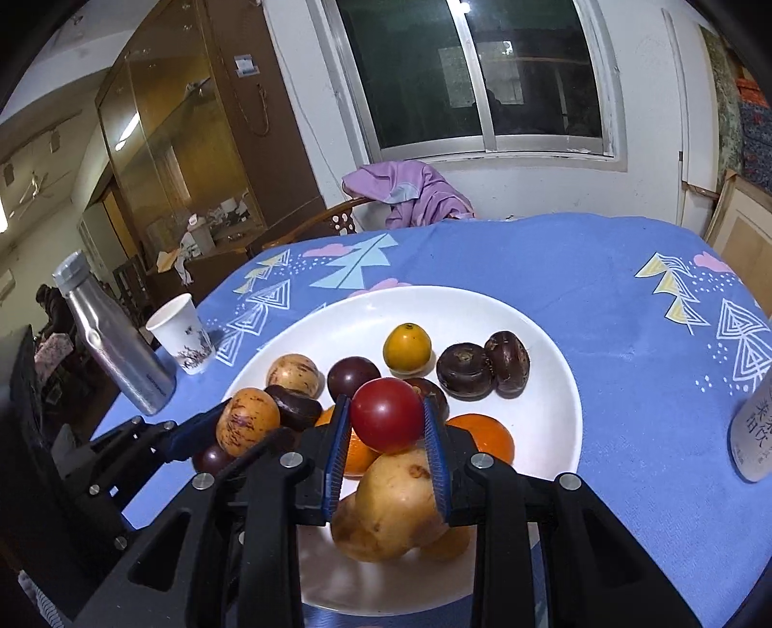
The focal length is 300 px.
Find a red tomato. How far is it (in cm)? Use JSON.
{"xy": [386, 416], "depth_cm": 10.7}
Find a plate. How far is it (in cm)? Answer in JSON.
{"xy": [545, 338], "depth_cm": 18.6}
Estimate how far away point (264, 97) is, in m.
0.876
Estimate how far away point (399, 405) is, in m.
0.109
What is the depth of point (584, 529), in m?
0.046
